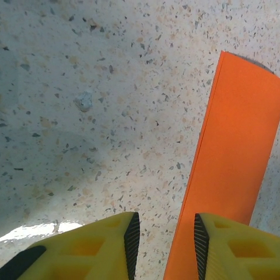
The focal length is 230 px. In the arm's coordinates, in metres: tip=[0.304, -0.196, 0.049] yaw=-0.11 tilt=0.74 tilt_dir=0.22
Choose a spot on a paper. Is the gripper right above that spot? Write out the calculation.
Paper: pixel (237, 157)
Going straight down, the gripper lands at: (119, 188)
Gap right in the picture ≈ 0.107 m
Gap up in the picture ≈ -0.005 m (measured in the arm's xy plane; from this camera angle, the point appears above the landing spot)
Picture right, in the arm's axes = (cos(yaw), sin(yaw)) = (cos(-0.11), sin(-0.11)) = (0.994, -0.110)
Picture up, in the arm's axes = (-sin(yaw), cos(yaw)) = (0.110, 0.994)
Move = gap right · picture right + gap up · picture up = 0.107 · (0.994, -0.110) + (-0.005) · (0.110, 0.994) = (0.106, -0.017) m
New position = tip + move = (0.304, -0.196) + (0.106, -0.017) = (0.410, -0.213) m
Length of the move = √(0.106² + (-0.017)²) = 0.107 m
Lined up (within 0.02 m)? 0.107 ≥ 0.02, so no
